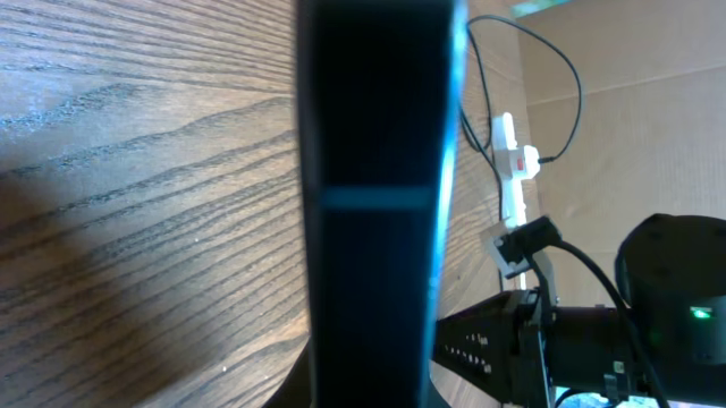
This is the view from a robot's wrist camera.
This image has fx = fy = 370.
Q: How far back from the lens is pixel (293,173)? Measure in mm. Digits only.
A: 208
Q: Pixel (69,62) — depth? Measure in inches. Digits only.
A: 4.9
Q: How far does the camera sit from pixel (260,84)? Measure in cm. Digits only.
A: 19.3
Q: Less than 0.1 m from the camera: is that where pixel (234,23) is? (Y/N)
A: N
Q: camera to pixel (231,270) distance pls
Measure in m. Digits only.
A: 0.169
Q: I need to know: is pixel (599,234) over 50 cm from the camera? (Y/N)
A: Y
